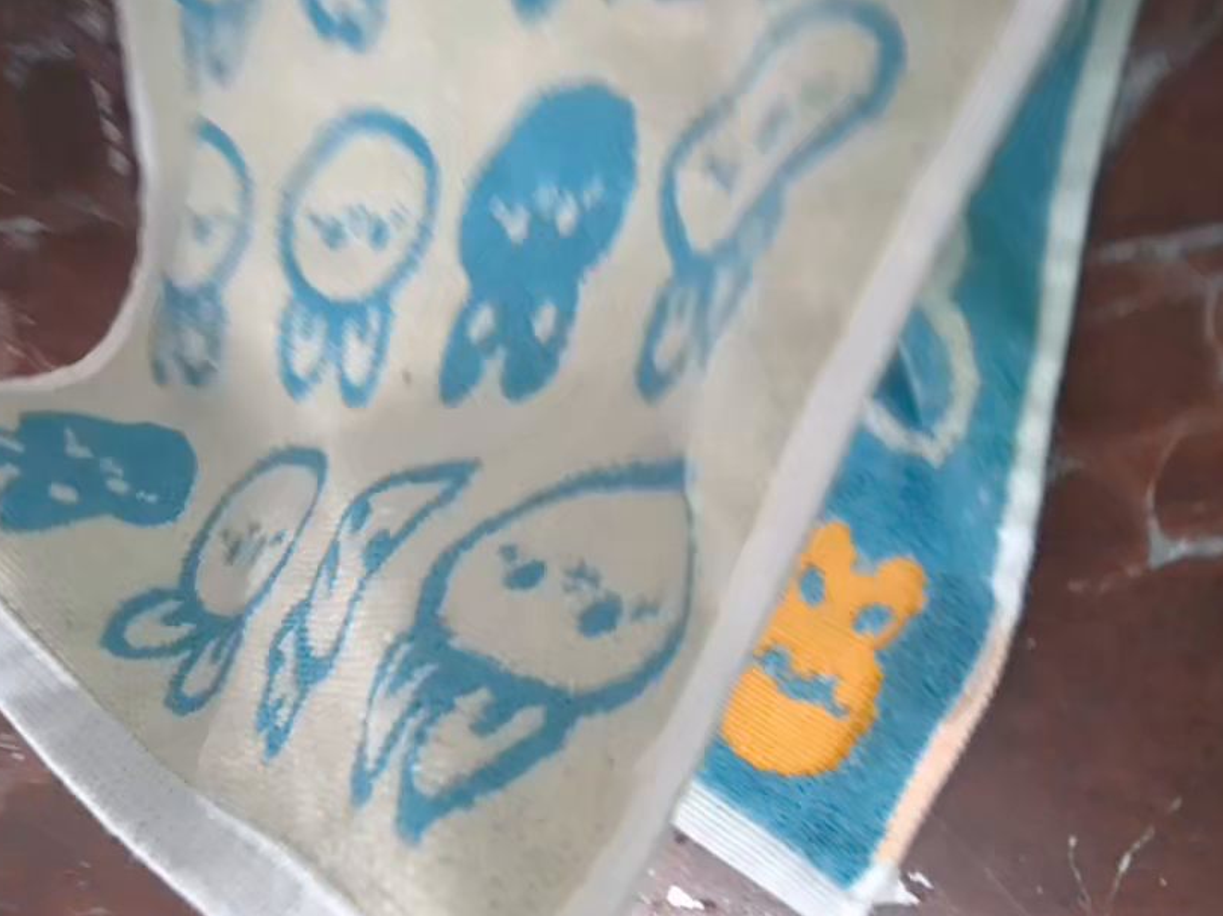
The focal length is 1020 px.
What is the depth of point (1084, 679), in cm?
21.3
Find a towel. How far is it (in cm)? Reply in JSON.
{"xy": [596, 29], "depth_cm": 23.6}
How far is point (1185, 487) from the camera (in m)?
0.20
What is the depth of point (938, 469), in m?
0.21
